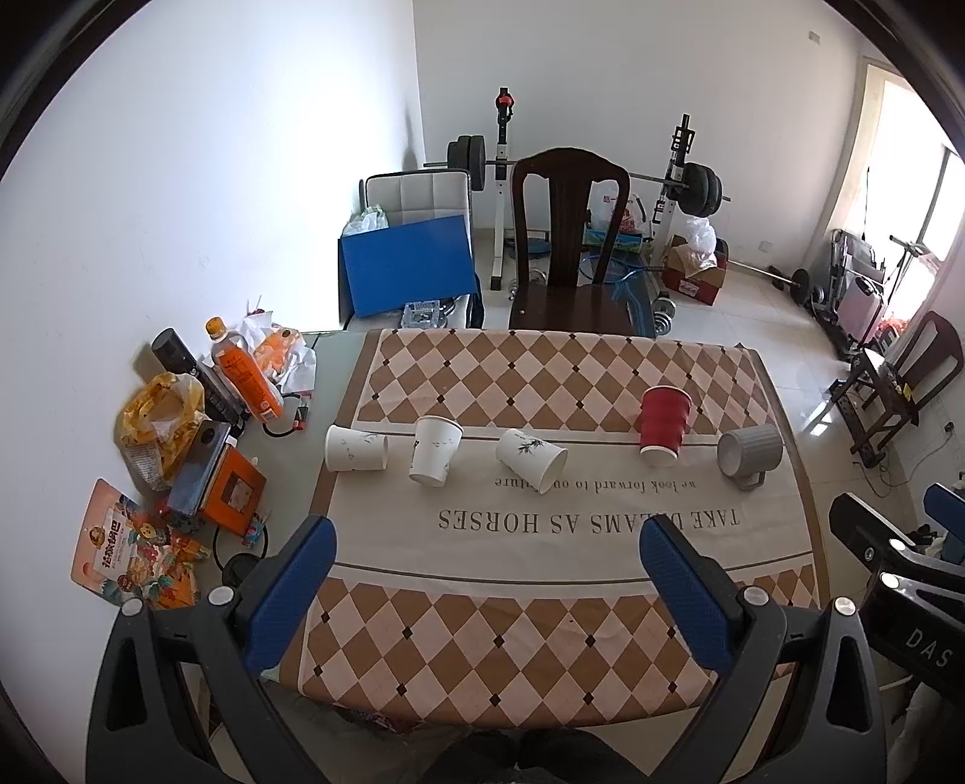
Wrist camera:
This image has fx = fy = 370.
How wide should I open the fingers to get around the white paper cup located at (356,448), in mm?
That'd be about 62 mm.
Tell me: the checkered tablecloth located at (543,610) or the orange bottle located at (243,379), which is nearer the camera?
Pretty sure it's the checkered tablecloth.
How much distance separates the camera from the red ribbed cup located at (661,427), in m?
It's about 0.545 m away.
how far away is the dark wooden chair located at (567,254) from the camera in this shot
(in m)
1.319 m or so.
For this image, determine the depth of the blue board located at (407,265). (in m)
Its depth is about 1.217 m.
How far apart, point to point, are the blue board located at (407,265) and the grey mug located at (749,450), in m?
Roughly 1.163 m.
